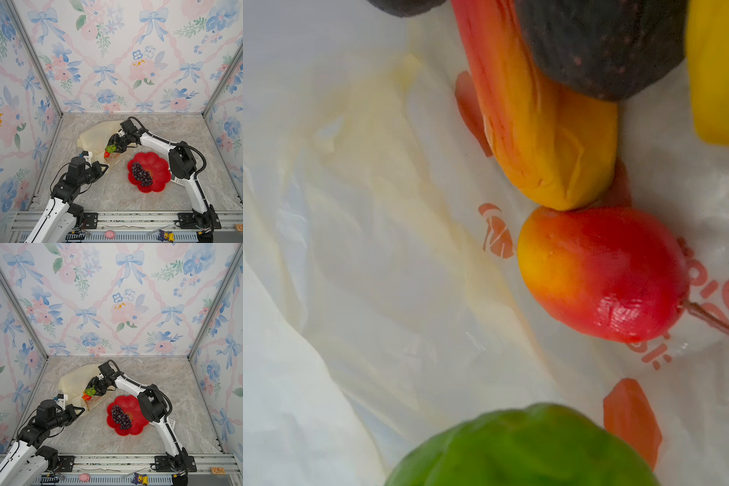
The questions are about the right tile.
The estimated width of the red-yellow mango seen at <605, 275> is 63 millimeters.
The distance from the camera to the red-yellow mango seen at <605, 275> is 135 millimeters.
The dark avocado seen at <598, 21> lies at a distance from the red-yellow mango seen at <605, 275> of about 72 millimeters.
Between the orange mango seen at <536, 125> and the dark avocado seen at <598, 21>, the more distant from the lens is the orange mango.
